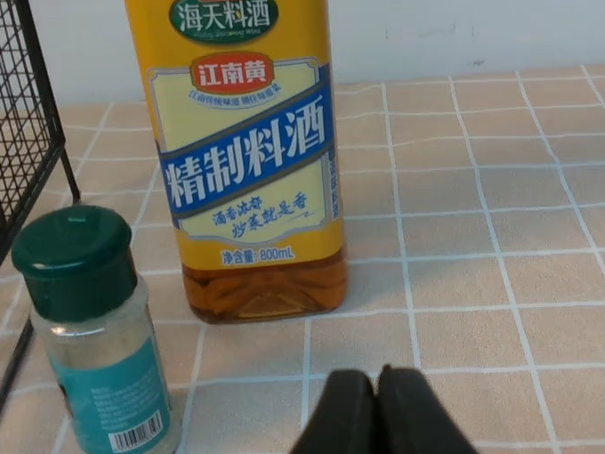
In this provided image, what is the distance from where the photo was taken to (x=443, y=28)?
57.3 centimetres

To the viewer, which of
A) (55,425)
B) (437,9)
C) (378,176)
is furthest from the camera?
(437,9)

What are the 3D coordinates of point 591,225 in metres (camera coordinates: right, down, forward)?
(0.154, -0.001, 0.423)

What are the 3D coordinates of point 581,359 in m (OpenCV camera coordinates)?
(0.121, 0.057, 0.345)

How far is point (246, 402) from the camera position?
34.3 centimetres

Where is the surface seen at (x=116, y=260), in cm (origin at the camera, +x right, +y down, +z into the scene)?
(-6.1, 1.1, 26.8)

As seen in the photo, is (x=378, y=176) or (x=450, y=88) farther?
(x=450, y=88)

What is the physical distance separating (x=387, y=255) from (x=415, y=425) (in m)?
0.32

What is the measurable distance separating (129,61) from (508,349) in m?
0.36

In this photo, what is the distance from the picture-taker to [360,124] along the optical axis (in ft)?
1.76

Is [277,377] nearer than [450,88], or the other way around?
[277,377]

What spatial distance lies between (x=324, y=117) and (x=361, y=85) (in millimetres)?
267

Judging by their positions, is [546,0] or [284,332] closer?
[284,332]

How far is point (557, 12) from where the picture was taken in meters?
0.56

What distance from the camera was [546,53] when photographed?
1.911 feet

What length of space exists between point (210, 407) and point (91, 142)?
0.26m

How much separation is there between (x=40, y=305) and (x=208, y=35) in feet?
0.37

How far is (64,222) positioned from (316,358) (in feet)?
0.44

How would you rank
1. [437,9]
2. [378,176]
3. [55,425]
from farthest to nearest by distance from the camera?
[437,9] → [378,176] → [55,425]

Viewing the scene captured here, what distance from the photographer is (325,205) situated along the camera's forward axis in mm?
347

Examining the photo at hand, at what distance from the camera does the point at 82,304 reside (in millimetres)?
269

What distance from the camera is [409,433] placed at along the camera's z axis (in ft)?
0.31

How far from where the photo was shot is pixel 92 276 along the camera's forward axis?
0.27 meters
